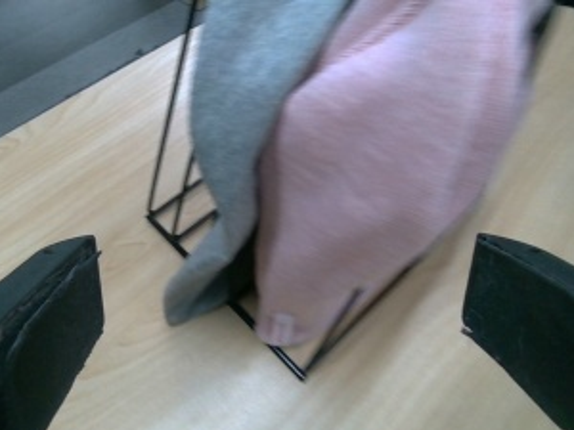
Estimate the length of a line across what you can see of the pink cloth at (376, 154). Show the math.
True span ≈ 7.0 cm
Opposite edges: (287, 104), (467, 206)
Span in pixels = √((467 − 287)² + (206 − 104)²) = 207 px
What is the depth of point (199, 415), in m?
0.232
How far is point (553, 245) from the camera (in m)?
0.270
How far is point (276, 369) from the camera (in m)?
0.243
